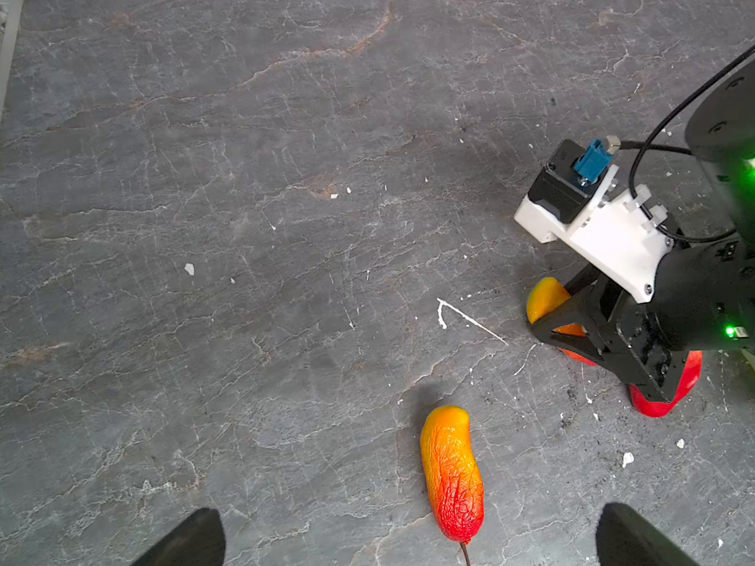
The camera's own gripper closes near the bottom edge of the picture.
Question: Tell me the distance from the viewpoint to the long fruit at pixel [453, 475]. Roughly is fine. Reply in plain English.
Answer: The long fruit at pixel [453, 475] appears at a camera distance of 26 centimeters.

Question: Left or right of the claw is the long fruit at pixel [453, 475]? Reply in plain English.
Answer: Relative to the end effector, the long fruit at pixel [453, 475] falls on the right.

